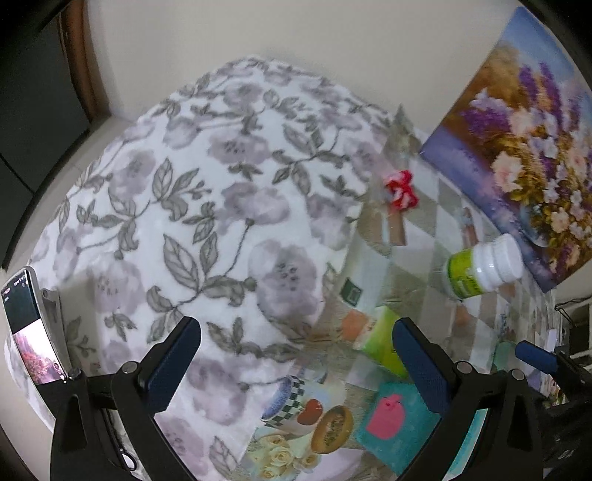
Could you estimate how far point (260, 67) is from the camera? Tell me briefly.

Along the camera's viewing axis, point (260, 67) is 308 mm out.

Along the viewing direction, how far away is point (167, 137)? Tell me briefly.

The estimated depth of point (167, 137) from the camera is 219 mm.

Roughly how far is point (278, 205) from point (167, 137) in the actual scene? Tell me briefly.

A string stretched from point (278, 205) to point (167, 137) would measure 170 mm.

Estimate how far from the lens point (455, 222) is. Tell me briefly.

The camera sees point (455, 222) at a depth of 285 mm.

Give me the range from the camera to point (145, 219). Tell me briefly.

Relative to the camera, point (145, 219) sits at a depth of 185 mm.

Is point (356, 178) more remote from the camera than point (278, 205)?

yes

